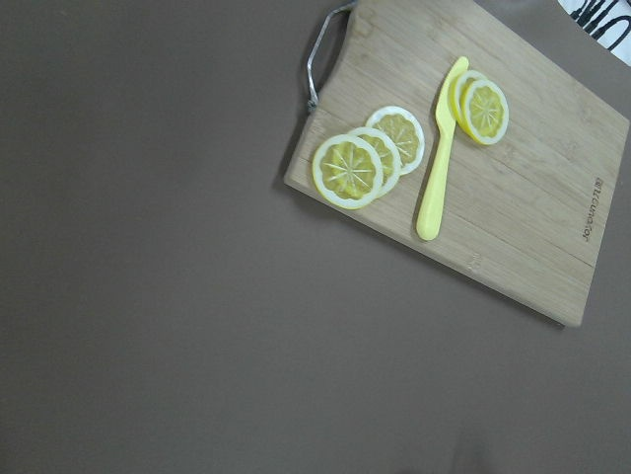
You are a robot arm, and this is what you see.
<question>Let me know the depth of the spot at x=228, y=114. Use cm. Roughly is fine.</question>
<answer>about 35cm</answer>
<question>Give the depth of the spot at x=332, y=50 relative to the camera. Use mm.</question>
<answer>about 387mm</answer>
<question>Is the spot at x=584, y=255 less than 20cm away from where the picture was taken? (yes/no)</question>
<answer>no</answer>
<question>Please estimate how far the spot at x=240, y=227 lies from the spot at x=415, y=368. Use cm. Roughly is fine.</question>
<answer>about 19cm</answer>
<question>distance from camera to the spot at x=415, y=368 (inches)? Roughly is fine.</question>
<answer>about 16in</answer>
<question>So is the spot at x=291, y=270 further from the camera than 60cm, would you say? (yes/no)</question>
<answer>no</answer>
